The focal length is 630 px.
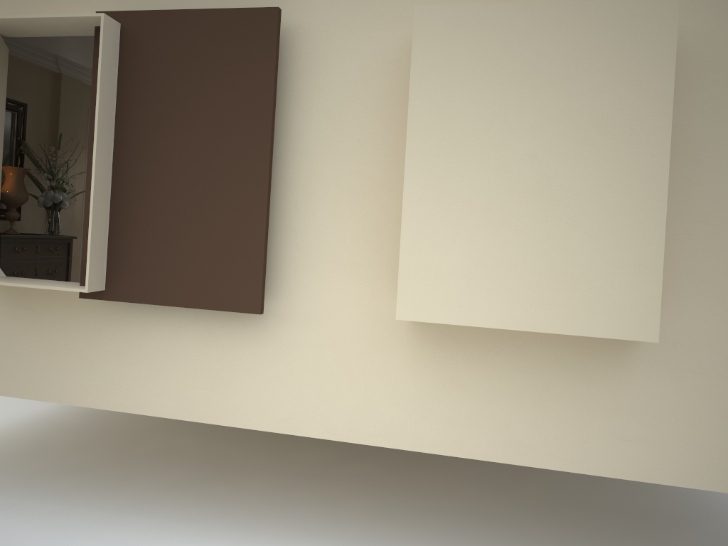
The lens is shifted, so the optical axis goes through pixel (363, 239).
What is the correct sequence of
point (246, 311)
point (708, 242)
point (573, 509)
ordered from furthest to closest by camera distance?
point (573, 509), point (246, 311), point (708, 242)

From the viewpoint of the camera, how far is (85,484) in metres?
4.09

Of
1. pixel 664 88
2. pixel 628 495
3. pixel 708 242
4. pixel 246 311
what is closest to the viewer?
pixel 664 88

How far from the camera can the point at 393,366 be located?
2995mm

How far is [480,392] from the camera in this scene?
9.53 feet

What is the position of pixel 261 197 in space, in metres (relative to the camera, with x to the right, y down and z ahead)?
(-0.49, -0.20, 3.02)

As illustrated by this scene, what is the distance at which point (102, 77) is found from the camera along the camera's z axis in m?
3.07

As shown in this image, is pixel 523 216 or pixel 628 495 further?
pixel 628 495

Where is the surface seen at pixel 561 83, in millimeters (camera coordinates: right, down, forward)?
(809, -636, 2573)

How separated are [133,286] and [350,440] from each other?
1.32 meters

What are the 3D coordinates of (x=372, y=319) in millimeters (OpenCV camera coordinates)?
(39, 386, 3022)

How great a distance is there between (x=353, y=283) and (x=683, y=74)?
5.70 ft

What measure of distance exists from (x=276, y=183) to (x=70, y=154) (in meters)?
3.57

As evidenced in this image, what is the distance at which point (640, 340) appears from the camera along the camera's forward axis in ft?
8.18

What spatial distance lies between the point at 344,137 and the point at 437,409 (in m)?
1.37

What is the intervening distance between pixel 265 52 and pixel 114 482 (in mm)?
2982

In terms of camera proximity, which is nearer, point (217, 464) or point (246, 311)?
point (246, 311)

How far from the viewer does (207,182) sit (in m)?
3.08

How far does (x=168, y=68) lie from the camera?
10.3 ft

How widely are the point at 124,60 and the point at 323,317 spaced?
5.38 ft

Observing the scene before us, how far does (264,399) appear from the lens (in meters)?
3.14

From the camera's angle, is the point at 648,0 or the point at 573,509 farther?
the point at 573,509

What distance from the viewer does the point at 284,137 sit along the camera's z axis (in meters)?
3.13
